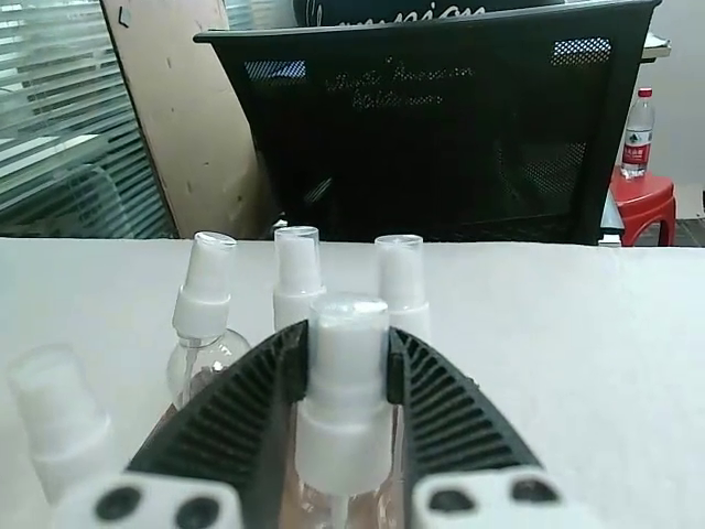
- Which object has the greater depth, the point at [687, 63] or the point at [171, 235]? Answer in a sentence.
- Between the point at [687, 63] and the point at [171, 235], the greater distance from the camera belongs to the point at [687, 63].
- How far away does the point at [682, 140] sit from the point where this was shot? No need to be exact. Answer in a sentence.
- The estimated depth of the point at [682, 140] from the camera is 188 cm.
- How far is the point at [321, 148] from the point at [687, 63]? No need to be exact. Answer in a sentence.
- distance from the point at [321, 148] to the point at [687, 63] is roughly 172 cm
